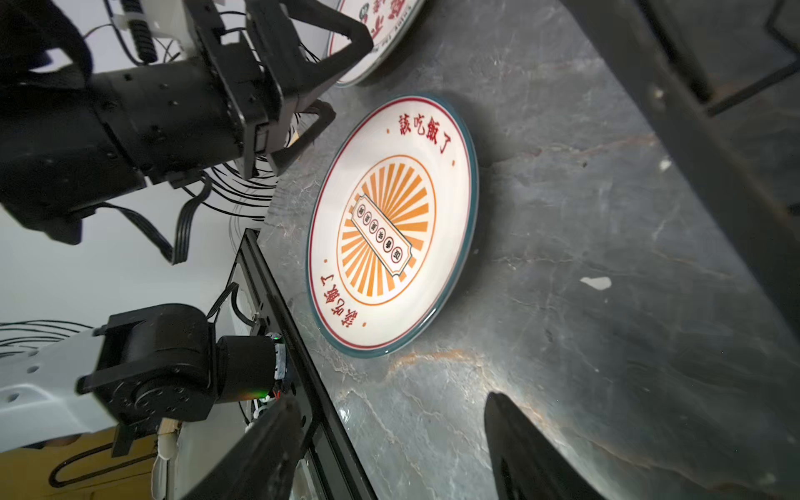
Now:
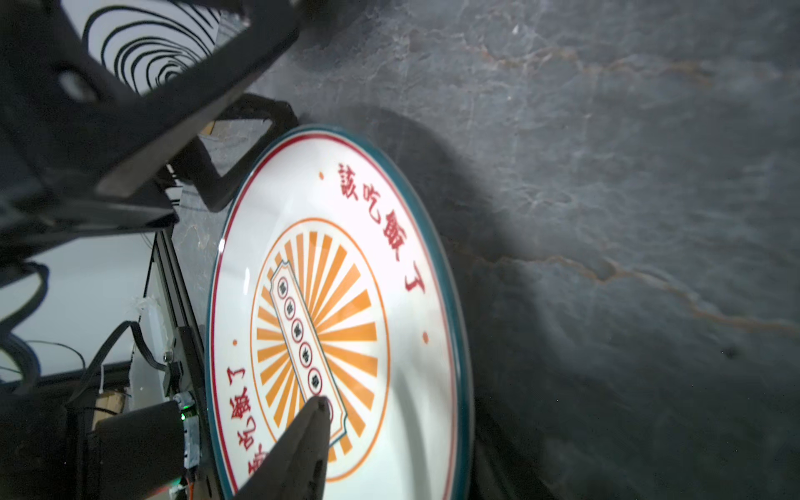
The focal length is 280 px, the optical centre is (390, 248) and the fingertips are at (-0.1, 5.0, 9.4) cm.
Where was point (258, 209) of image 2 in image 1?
[343, 172]
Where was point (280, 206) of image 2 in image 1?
[358, 164]
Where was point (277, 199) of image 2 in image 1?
[356, 161]
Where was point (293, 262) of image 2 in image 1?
[369, 192]
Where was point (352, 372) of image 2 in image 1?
[411, 234]
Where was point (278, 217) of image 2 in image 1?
[356, 172]
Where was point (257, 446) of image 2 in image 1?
[347, 311]
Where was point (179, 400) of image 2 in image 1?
[270, 335]
